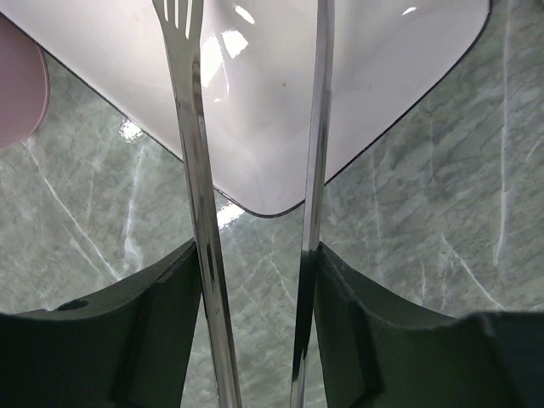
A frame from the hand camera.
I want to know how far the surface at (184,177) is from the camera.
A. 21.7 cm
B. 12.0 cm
A
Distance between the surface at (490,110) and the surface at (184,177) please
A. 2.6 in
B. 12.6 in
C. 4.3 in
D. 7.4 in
D
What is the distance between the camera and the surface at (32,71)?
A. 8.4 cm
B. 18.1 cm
B
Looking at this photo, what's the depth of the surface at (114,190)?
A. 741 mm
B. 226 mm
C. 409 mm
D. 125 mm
B
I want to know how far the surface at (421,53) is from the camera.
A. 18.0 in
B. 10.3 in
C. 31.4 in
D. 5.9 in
D
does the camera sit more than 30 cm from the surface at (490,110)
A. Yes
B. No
B
